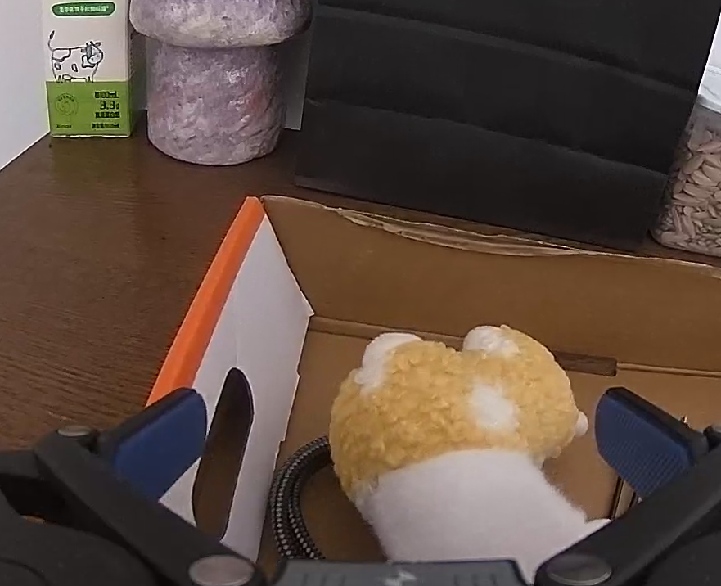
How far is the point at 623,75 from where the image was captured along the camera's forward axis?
345 millimetres

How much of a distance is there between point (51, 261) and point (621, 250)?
387 millimetres

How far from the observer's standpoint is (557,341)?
304mm

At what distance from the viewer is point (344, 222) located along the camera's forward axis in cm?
27.1

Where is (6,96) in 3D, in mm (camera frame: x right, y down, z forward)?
(-380, -198, 545)

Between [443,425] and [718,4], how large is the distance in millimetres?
315

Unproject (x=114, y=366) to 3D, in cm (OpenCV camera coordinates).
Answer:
(-11.7, 3.6, 27.2)

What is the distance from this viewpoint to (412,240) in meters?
0.273

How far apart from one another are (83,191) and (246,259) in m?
0.215

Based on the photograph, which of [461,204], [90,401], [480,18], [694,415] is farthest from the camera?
[461,204]

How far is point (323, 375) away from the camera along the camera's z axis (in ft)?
0.927

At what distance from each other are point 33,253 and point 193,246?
0.100 m

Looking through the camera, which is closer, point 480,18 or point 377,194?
point 480,18

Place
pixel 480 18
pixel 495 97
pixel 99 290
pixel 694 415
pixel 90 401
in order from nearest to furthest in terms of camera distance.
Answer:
pixel 90 401 → pixel 694 415 → pixel 99 290 → pixel 480 18 → pixel 495 97

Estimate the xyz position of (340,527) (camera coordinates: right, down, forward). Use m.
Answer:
(-0.009, 0.089, 0.220)

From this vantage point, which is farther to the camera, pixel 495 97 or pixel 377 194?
pixel 377 194

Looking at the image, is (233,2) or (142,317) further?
(233,2)

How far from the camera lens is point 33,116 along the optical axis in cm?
55.5

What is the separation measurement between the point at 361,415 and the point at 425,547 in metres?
0.047

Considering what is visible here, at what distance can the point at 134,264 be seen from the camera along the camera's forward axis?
336 mm

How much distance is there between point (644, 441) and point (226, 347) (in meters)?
0.145

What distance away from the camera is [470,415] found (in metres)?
0.179

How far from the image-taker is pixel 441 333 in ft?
1.004
